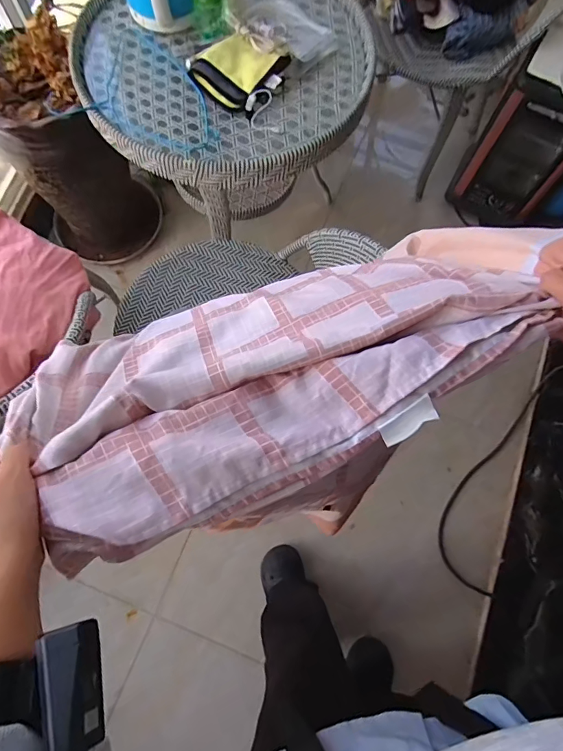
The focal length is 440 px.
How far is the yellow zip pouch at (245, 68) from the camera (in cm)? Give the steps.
Edges: (191, 57), (275, 90)
Physical size ≈ 17.2 cm
Size in pixels = √((275 − 191)² + (90 − 57)²) = 90 px
Depth = focal length × physical size ÷ size in pixels = 440 × 17.2 ÷ 90 = 84.1 cm
